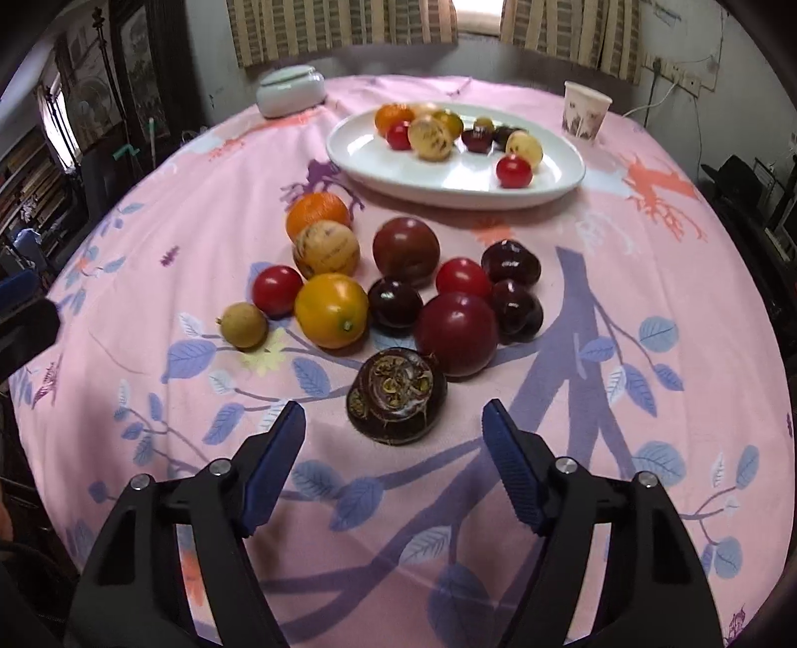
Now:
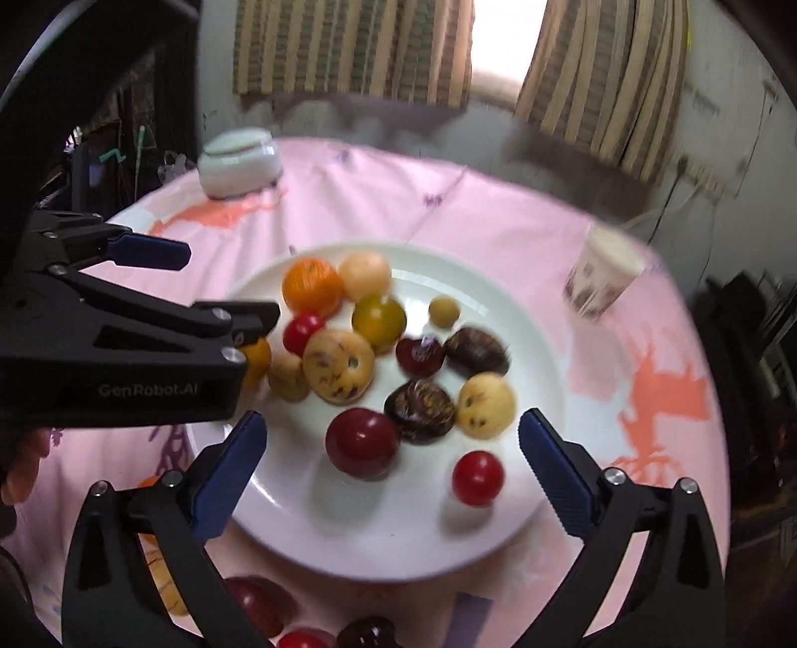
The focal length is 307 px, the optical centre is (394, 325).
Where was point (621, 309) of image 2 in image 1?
[610, 143]
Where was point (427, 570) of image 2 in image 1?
[527, 192]
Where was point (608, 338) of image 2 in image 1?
[603, 151]
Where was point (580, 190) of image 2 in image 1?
hidden
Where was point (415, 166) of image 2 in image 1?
[431, 80]
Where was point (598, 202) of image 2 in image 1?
hidden
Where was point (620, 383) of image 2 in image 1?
[618, 168]
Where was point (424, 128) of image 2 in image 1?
[423, 64]
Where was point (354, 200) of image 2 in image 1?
[395, 98]
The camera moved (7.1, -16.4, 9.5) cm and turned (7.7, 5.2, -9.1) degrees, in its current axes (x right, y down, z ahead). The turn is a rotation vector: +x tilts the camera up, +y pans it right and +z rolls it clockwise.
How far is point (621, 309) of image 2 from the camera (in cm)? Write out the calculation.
Match in image 1: (610, 143)
Lens distortion: too large to triangulate
Depth by eye: about 29.2 cm
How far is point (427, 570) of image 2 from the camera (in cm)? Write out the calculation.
Match in image 1: (527, 192)
Lens distortion: too large to triangulate
Depth by eye: about 10.7 cm
